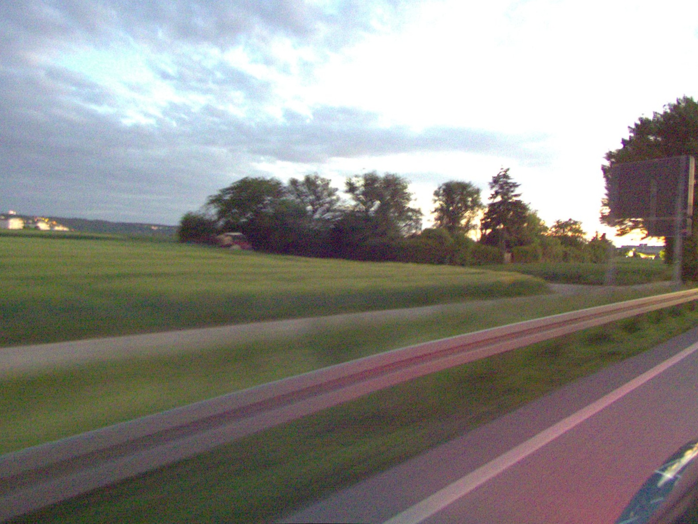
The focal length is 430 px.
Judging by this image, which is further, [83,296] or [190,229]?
[190,229]

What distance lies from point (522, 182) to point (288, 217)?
4283 cm

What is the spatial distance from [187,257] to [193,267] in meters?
8.01

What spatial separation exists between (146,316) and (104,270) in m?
8.87

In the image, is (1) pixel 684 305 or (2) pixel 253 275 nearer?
(1) pixel 684 305

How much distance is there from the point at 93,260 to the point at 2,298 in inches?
452

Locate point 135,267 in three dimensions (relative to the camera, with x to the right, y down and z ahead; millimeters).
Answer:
(-9957, 244, 19627)

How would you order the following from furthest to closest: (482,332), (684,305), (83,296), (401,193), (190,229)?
(190,229)
(401,193)
(684,305)
(83,296)
(482,332)

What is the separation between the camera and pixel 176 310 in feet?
40.2

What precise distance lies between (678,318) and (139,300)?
14.2 m

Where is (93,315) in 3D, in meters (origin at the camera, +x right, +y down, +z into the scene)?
(-6.58, 1.32, 10.77)

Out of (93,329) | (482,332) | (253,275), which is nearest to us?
(482,332)

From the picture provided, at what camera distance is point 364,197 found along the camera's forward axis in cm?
5069

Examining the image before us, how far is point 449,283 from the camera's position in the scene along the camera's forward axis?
22.5 metres

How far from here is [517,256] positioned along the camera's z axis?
2926 inches

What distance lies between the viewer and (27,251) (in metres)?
24.3

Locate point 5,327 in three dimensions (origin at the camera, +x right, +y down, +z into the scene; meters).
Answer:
(-7.67, 1.40, 9.21)

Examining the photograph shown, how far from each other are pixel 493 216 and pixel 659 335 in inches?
2625

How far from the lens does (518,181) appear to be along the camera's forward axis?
242ft

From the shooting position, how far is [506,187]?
7364 centimetres

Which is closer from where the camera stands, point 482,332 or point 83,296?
point 482,332

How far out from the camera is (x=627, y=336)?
8268 millimetres

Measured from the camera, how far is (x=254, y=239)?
173ft
